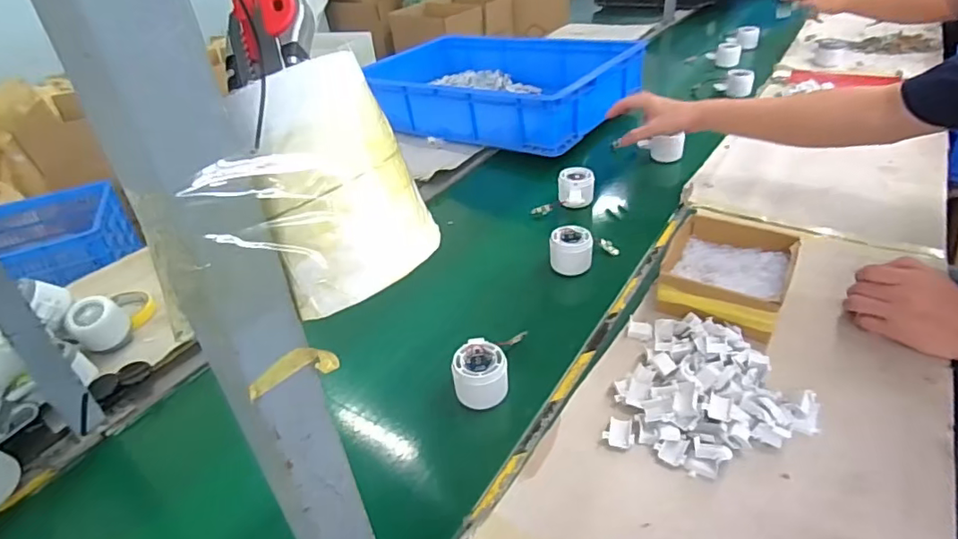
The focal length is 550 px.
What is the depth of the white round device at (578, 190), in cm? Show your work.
Edge pixels: (575, 166), (575, 209)
Physical size ≈ 7.2 cm
Size in the image = 209 - 166 = 43 px
Depth = focal length · physical size / size in the image = 550 · 7.2 / 43 = 92.1 cm
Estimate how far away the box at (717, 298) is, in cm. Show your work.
Edge pixels: (664, 254), (786, 291)
Physical size ≈ 16.3 cm
Size in the image = √((786 - 664)² + (291 - 254)²) = 127 px
Depth = focal length · physical size / size in the image = 550 · 16.3 / 127 = 70.6 cm
